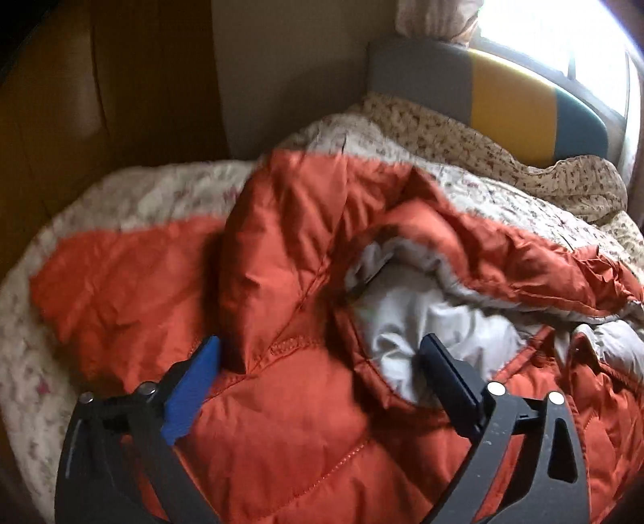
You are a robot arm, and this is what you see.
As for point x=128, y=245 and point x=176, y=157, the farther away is point x=176, y=157.
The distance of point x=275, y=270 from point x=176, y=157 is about 1.34 meters.
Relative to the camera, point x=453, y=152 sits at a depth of 0.68 meters.
